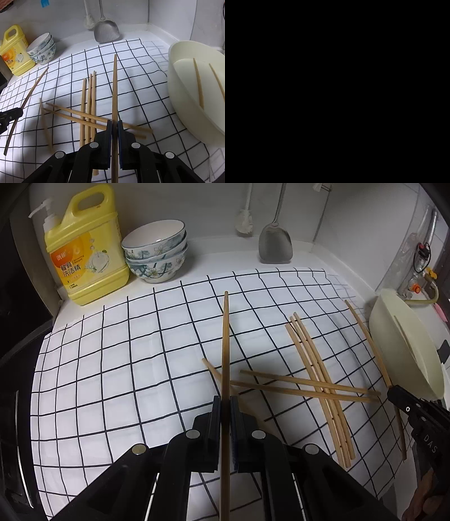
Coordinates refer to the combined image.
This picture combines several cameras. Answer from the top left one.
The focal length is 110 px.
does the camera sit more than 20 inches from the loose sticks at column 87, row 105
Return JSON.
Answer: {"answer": false}
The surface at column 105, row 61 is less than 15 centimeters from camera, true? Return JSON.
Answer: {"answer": false}
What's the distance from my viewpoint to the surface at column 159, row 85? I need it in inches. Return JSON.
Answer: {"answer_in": 9.2}
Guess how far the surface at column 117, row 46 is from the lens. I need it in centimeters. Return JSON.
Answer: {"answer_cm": 33.6}
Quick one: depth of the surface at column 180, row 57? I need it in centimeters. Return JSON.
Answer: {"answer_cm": 25.0}
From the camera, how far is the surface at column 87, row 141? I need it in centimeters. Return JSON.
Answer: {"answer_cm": 17.3}
